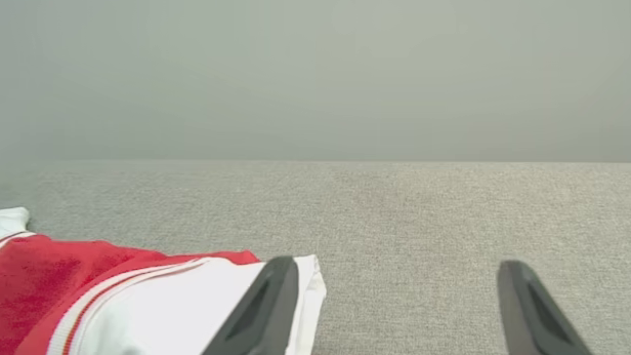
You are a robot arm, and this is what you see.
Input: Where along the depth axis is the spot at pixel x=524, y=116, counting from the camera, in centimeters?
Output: 60.5
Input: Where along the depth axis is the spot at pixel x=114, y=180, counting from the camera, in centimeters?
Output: 45.9
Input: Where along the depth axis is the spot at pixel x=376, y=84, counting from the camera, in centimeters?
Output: 63.7
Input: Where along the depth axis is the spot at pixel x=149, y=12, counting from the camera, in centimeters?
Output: 67.4
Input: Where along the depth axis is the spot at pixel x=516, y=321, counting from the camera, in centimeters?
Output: 8.6
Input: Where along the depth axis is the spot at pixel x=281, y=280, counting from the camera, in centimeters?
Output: 9.9
